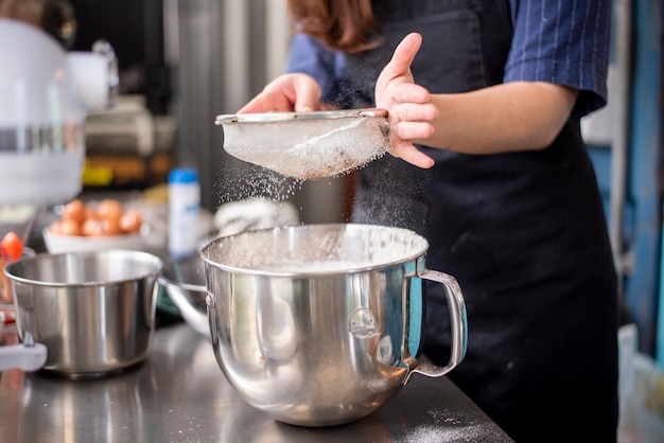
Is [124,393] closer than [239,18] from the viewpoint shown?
Yes

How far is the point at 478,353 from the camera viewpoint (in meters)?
1.31

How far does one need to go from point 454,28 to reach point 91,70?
33.4 inches

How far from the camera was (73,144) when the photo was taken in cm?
183

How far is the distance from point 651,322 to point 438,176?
1.39 meters

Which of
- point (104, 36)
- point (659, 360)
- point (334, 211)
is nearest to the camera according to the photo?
point (334, 211)

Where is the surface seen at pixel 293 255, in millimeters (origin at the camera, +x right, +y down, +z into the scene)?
(-55, 49, 1037)

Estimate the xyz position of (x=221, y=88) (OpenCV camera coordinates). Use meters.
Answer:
(-0.54, -0.65, 3.59)

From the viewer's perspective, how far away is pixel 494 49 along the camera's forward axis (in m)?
1.29

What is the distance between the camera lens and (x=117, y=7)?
3129 millimetres

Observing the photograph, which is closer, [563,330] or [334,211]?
[334,211]

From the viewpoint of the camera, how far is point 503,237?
132 cm

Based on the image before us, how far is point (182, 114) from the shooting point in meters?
3.62

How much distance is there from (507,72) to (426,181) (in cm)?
37

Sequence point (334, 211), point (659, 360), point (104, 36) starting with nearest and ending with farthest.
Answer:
point (334, 211) < point (659, 360) < point (104, 36)

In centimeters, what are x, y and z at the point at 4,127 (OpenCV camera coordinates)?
(-76, -22, 171)

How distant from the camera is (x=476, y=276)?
132cm

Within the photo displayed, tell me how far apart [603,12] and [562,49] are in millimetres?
110

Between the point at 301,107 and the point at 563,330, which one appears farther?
the point at 563,330

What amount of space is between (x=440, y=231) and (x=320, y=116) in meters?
0.52

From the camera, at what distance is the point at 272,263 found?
3.36 feet

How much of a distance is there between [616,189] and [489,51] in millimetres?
1192

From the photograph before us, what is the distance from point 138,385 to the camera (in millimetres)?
1064
